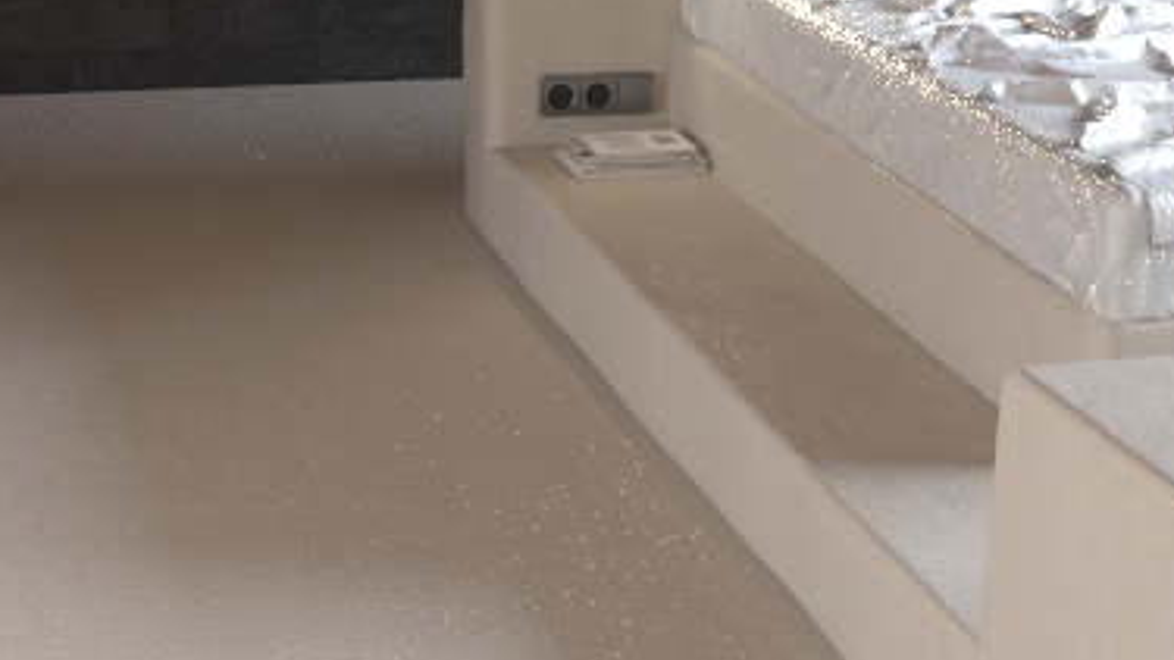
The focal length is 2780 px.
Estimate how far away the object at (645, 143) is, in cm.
560.3
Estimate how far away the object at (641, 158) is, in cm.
560.3
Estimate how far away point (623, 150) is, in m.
5.598
